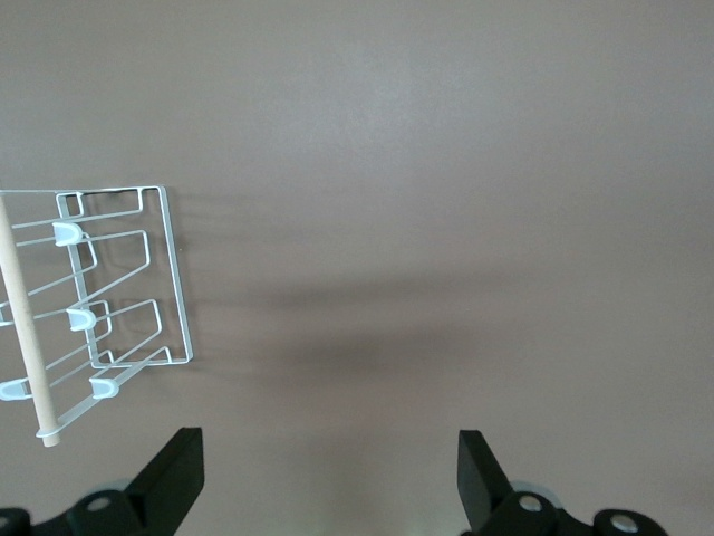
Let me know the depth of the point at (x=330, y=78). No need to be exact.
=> 49 cm.
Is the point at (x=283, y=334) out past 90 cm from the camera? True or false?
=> False.
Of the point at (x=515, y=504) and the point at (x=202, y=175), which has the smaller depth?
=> The point at (x=515, y=504).
